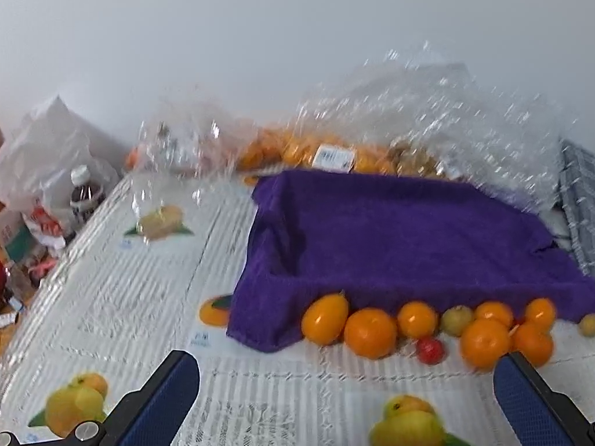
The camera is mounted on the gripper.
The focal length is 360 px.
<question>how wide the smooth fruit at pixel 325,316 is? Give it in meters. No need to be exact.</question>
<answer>0.03 m</answer>
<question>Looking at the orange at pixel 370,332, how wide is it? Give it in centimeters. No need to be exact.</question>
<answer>4 cm</answer>
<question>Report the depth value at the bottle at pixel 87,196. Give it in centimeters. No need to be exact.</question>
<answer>42 cm</answer>
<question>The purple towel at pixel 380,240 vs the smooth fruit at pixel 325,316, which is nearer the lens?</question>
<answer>The smooth fruit</answer>
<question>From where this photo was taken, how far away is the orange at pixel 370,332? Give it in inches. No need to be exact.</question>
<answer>10 in</answer>
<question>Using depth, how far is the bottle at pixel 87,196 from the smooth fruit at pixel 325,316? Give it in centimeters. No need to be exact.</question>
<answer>42 cm</answer>
